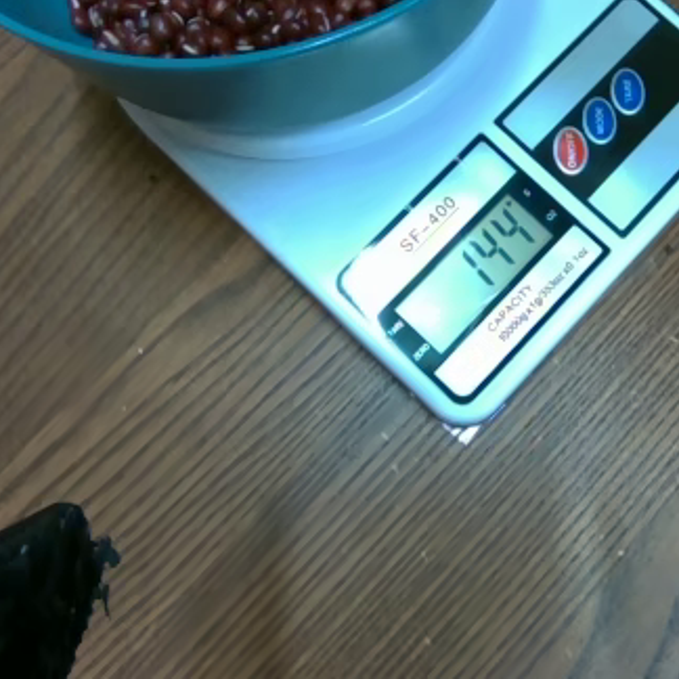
the display @ column 480, row 263 length estimate: 5.1 centimetres
